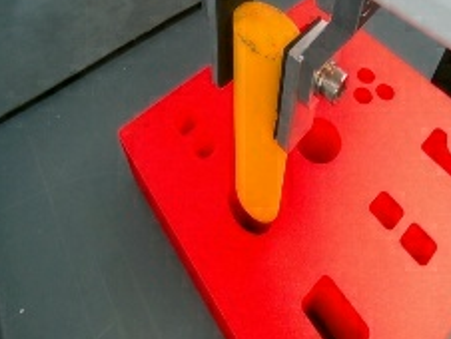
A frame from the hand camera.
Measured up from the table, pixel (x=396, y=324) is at 50 mm.
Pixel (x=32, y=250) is 0 mm above the table.
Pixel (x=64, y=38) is 29 mm above the table.
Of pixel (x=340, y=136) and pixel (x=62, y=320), pixel (x=62, y=320) is lower.
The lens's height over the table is 237 mm.
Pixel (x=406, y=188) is 50 mm above the table.
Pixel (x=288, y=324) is 50 mm above the table.
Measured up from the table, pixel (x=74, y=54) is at 17 mm.
